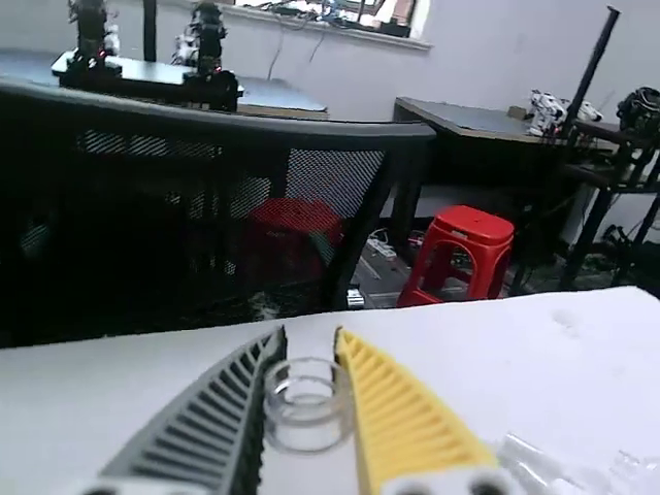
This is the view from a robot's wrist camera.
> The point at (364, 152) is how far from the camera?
From the viewpoint of this photo, the point at (364, 152) is 1.7 feet away.
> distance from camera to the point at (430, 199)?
The estimated depth of the point at (430, 199) from the camera is 6.8 feet.
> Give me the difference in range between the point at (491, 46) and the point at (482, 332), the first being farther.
The distance from the camera to the point at (491, 46) exceeds that to the point at (482, 332) by 5.6 feet.
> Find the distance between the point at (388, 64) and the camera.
The point at (388, 64) is at a depth of 6.7 feet.
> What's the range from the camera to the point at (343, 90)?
As far as I can tell, the point at (343, 90) is 6.7 feet from the camera.
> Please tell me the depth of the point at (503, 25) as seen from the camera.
The distance from the camera to the point at (503, 25) comes out to 7.0 feet.
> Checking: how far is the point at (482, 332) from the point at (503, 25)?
The straight-line distance between the point at (482, 332) and the point at (503, 25) is 6.9 feet.
